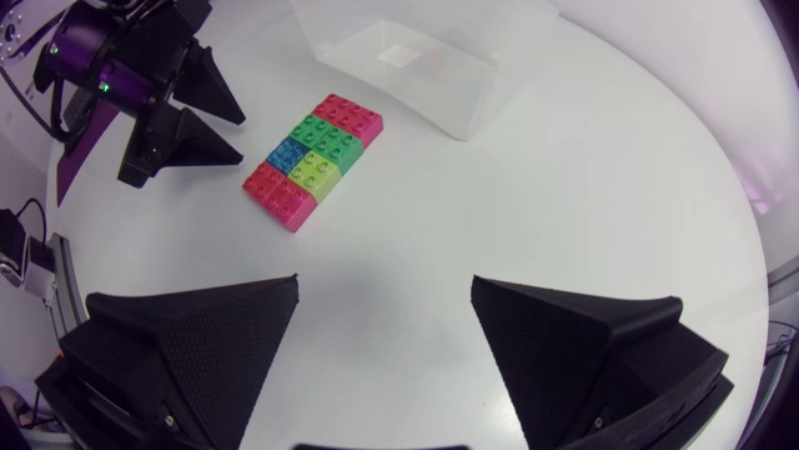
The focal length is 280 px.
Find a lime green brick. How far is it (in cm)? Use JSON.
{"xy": [315, 174], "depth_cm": 22.4}
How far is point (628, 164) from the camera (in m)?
0.234
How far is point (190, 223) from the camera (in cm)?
23.4
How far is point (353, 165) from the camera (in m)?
0.248
